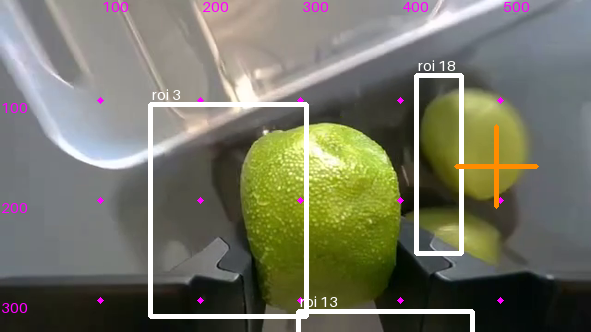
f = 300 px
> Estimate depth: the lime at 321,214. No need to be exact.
The depth is 3 inches.
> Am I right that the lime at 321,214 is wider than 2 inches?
no
